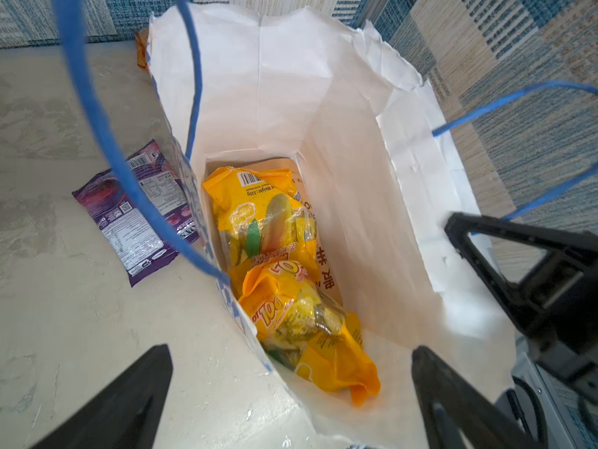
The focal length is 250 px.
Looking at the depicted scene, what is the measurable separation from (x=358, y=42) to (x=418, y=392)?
0.220 metres

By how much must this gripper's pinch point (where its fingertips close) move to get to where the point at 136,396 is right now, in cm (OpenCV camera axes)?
(-4.4, 0.0, -2.1)

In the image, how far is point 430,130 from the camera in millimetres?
196

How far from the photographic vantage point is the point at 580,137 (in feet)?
1.285

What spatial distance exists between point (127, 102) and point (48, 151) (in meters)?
0.134

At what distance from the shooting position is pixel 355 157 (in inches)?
10.95

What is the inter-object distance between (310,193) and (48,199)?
0.379 m

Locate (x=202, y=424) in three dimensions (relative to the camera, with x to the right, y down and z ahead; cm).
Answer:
(-12.9, 24.8, 33.7)

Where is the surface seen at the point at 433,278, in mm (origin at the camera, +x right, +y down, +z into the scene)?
(112, 42, 216)

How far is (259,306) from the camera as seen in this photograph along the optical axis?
0.249 m

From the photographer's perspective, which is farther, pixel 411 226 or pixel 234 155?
pixel 234 155

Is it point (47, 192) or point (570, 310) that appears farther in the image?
point (47, 192)

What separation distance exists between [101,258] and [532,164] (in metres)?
0.708

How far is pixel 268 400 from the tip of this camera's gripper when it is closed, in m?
0.335

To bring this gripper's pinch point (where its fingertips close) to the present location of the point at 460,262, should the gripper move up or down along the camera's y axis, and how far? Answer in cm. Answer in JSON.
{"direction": "up", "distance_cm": 2.1}

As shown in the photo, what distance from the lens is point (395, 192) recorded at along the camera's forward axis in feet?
0.766

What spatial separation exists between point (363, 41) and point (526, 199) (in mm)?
468

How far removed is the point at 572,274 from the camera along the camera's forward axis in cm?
15.5

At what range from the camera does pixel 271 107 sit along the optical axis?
287 mm

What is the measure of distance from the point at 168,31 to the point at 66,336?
0.362 metres

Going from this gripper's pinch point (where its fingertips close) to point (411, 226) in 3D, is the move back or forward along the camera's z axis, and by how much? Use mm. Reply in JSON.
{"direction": "forward", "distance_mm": 130}

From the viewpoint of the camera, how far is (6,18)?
0.354 m

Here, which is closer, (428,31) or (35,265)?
(35,265)

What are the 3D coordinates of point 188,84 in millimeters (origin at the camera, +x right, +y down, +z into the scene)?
(-93, -110, 204)

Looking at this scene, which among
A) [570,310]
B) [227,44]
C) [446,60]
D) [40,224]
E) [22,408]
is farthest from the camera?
[446,60]

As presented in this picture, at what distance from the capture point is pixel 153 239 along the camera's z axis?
0.343m

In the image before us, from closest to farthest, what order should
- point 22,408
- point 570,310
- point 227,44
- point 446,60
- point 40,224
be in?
point 570,310 → point 227,44 → point 22,408 → point 40,224 → point 446,60
